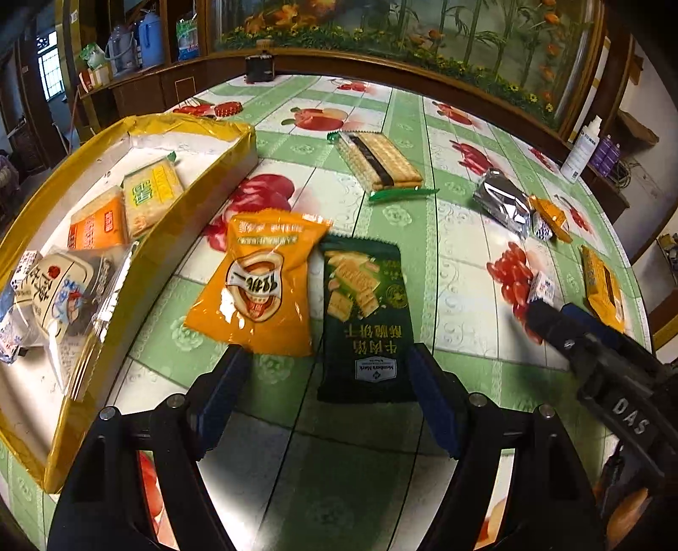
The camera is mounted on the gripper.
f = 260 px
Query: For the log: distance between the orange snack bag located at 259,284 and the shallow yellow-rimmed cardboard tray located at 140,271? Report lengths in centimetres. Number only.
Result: 6.4
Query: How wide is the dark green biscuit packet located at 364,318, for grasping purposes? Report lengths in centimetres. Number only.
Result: 4.6
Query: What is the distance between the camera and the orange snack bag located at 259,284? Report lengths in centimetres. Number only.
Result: 12.9
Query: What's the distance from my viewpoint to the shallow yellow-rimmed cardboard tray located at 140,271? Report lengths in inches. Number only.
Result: 4.2
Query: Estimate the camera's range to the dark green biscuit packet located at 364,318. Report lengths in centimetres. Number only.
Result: 12.8
